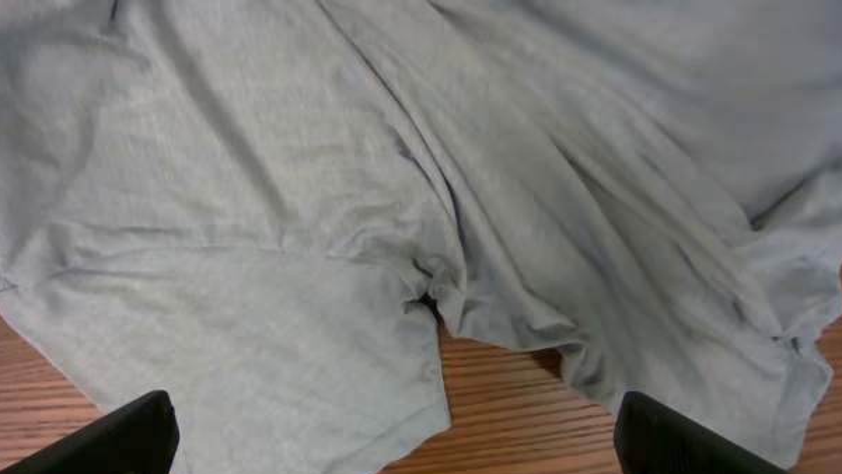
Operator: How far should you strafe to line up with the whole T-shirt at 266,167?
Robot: Left by 7.0 cm
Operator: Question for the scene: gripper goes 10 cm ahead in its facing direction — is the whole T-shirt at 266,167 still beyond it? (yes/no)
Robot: Yes
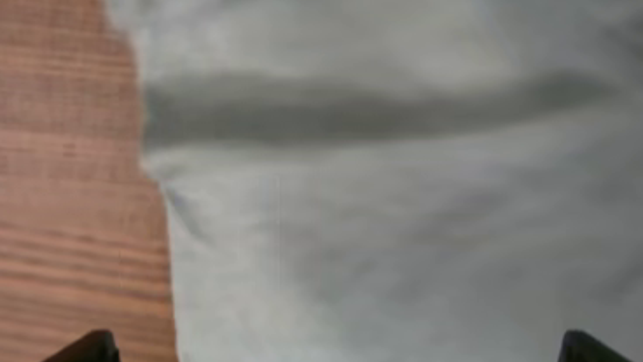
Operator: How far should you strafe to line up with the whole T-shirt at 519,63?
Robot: Right by 4.3 cm
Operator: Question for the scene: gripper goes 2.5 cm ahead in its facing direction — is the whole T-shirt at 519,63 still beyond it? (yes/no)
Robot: Yes
